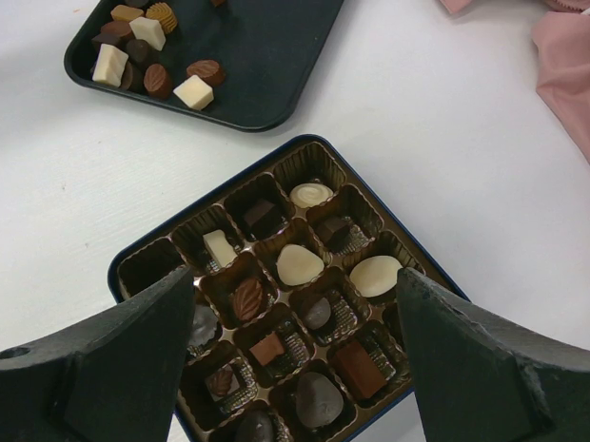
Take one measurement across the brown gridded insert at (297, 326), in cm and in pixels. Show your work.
True size ≈ 17.6 cm
Endpoints: (215, 198), (361, 425)
Apparent size = √((361 − 215)² + (425 − 198)²) = 270 px
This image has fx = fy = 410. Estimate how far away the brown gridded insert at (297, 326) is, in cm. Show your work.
Distance from the camera = focal length × true size / apparent size = 410 × 17.6 / 270 = 26.7 cm
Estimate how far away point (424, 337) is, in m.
0.113
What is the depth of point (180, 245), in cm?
29.8
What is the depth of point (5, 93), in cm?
41.5
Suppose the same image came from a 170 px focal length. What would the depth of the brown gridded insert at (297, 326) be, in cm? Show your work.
Distance from the camera = focal length × true size / apparent size = 170 × 17.6 / 270 = 11.1 cm
